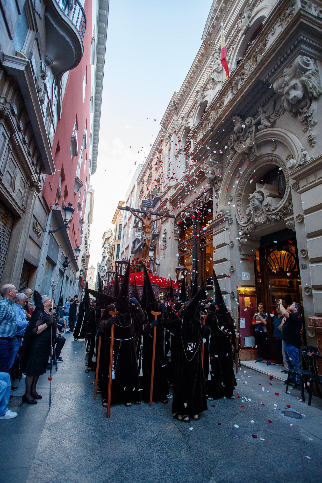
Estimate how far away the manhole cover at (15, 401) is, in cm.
444.1
